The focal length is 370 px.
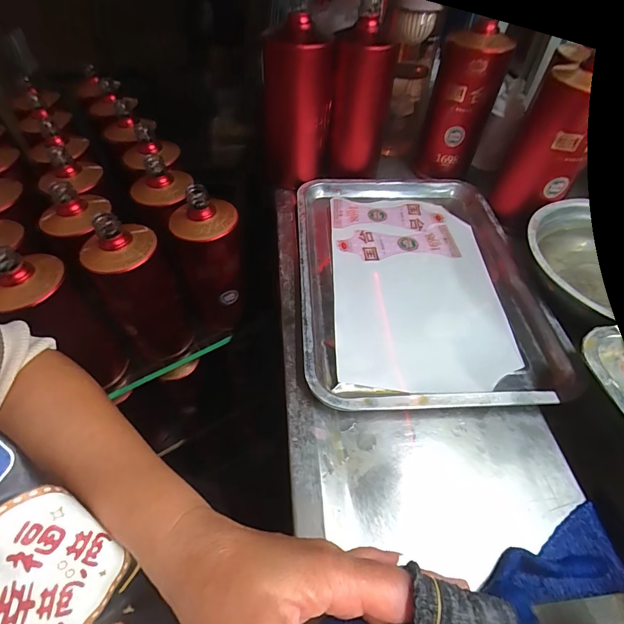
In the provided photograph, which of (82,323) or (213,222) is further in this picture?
(82,323)

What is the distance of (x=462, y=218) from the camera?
0.498 metres

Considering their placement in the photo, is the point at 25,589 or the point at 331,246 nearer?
the point at 25,589

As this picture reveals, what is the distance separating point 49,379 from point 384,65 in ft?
1.540

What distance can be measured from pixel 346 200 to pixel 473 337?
26.5 cm

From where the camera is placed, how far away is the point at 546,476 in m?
0.295

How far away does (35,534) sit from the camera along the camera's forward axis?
0.615 ft

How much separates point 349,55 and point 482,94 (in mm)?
177

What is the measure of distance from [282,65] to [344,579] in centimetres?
60.5

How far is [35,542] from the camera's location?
18.7cm

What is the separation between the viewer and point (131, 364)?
1.697 ft

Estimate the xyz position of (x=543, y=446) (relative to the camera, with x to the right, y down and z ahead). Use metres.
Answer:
(0.196, 0.114, 0.309)

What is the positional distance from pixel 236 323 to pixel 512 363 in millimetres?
355

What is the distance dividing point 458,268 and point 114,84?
0.752 m

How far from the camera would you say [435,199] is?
53.1 cm

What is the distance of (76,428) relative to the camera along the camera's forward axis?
24.1cm

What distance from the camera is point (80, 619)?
19.7cm

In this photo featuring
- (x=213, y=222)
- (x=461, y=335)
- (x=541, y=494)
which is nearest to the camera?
(x=541, y=494)

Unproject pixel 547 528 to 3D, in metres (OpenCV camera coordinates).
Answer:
(0.176, 0.161, 0.272)

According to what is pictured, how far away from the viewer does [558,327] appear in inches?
14.43

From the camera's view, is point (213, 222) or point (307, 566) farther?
point (213, 222)

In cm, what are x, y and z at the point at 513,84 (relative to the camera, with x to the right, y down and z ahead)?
(29.4, -33.1, 53.2)

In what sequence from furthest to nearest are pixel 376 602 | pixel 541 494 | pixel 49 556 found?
1. pixel 541 494
2. pixel 49 556
3. pixel 376 602
